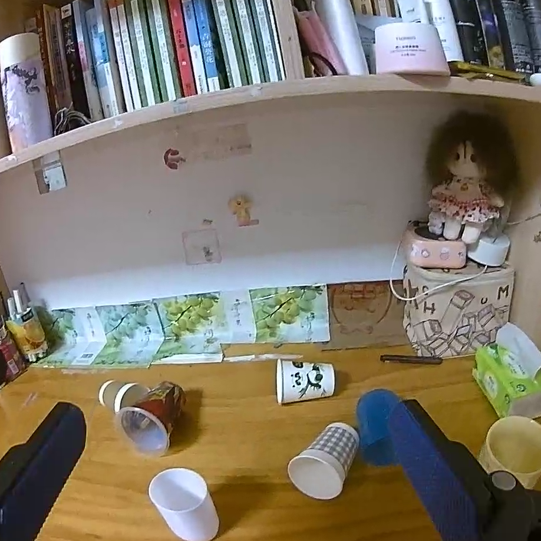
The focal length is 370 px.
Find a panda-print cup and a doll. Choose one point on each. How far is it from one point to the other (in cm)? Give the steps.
Panda-print cup: at (299, 381), depth ≈ 53.6 cm
Doll: at (469, 160), depth ≈ 47.0 cm
Difference across the image ≈ 44.5 cm
Depth difference = 53.6 - 47.0 = 6.6 cm
Distance = sqrt(difference across the image^2 + depth difference^2) = sqrt(44.5^2 + 6.6^2) = 45.0 cm
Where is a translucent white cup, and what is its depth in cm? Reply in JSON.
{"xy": [178, 492], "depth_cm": 36.6}
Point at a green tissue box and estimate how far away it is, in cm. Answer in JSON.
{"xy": [513, 376], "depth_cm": 41.2}
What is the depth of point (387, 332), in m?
0.695
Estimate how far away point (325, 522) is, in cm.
36.5
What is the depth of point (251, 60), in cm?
41.2
